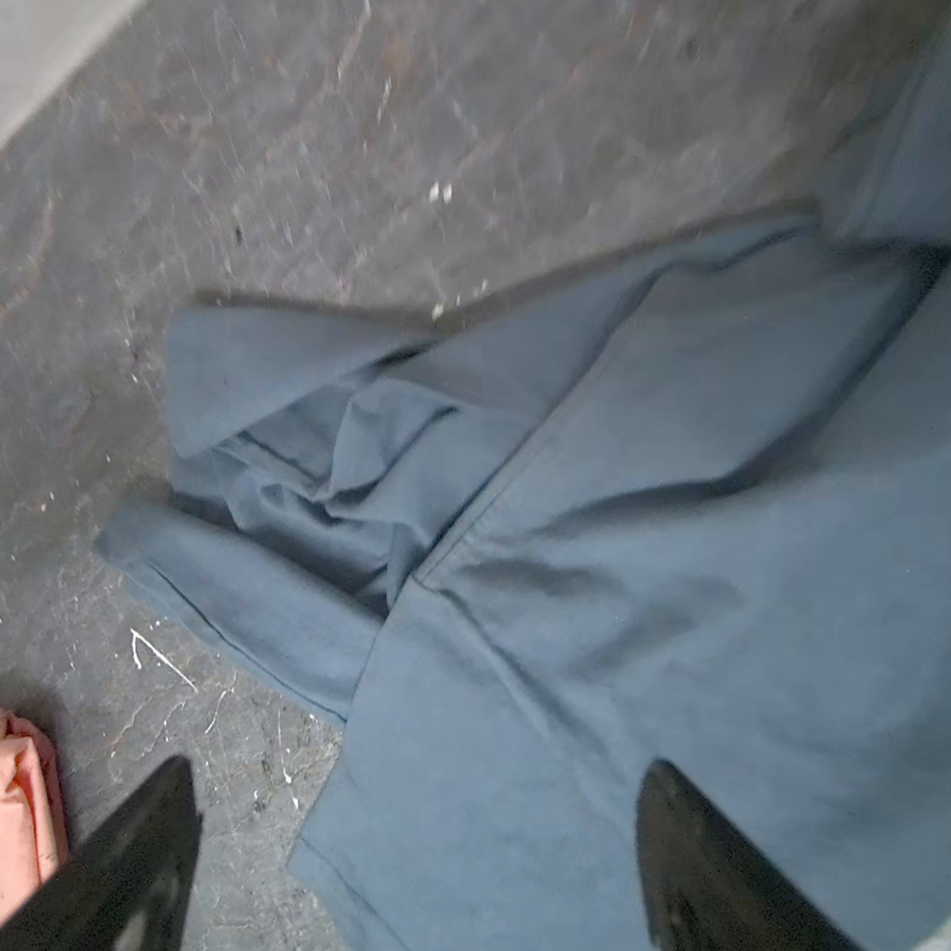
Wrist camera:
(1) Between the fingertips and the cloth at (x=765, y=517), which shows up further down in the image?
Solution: The fingertips
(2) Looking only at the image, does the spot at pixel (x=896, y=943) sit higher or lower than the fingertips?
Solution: Lower
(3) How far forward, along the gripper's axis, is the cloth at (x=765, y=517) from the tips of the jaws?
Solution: About 0.115 m
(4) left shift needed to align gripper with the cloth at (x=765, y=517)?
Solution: No
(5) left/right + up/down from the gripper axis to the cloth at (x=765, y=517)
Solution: Right by 0.129 m, down by 0.026 m
